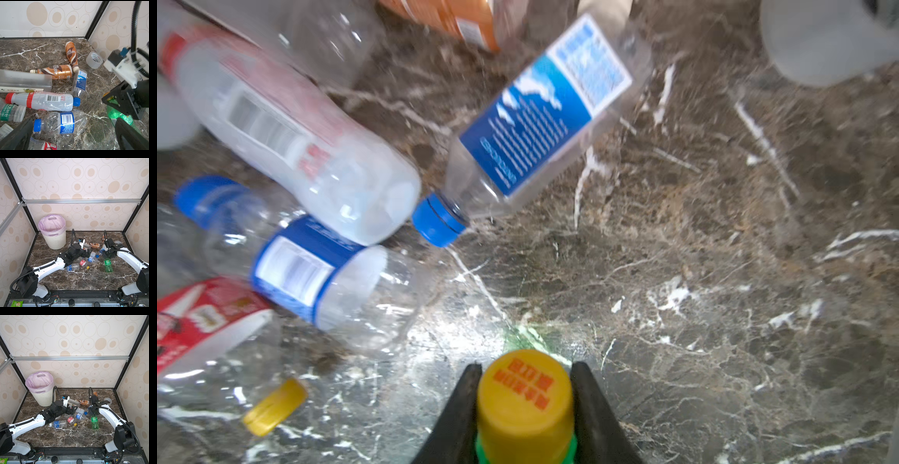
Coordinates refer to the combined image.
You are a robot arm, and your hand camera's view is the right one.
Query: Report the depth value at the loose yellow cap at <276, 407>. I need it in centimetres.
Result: Roughly 16.7 cm from the viewpoint.
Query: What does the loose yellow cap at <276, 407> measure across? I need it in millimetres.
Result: Around 18 mm across.
